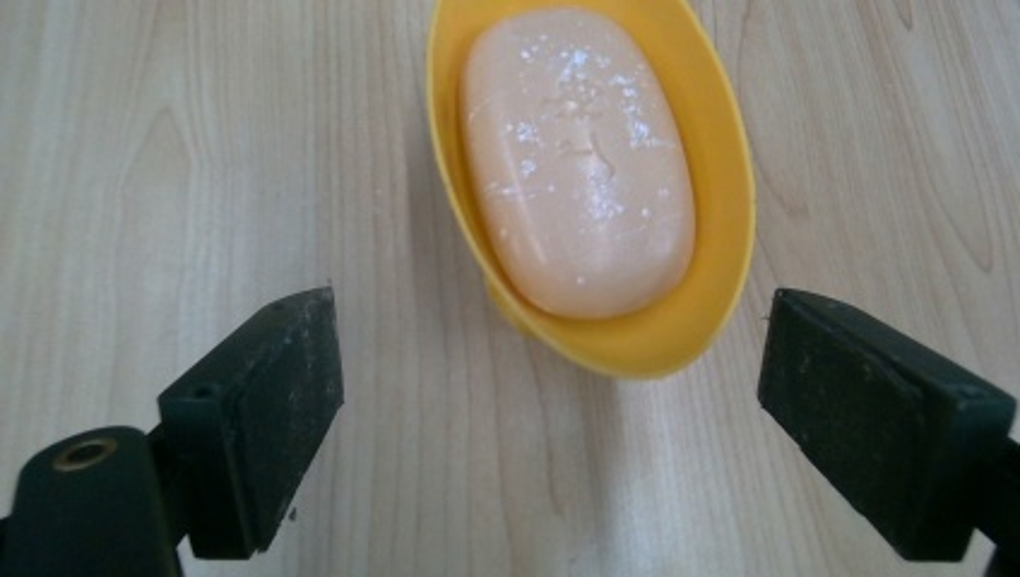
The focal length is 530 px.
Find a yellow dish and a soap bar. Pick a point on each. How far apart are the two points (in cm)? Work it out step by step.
Yellow dish: at (638, 344), depth ≈ 12.7 cm
Soap bar: at (576, 147), depth ≈ 13.2 cm
Gap in the image plane ≈ 5.1 cm
Depth gap = 13.2 - 12.7 = 0.5 cm
Total distance = √(gap in the image plane² + depth gap²) = √(5.1² + 0.5²) = 5.1 cm
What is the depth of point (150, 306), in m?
0.172
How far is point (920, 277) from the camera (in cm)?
18.0
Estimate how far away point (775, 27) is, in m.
0.201
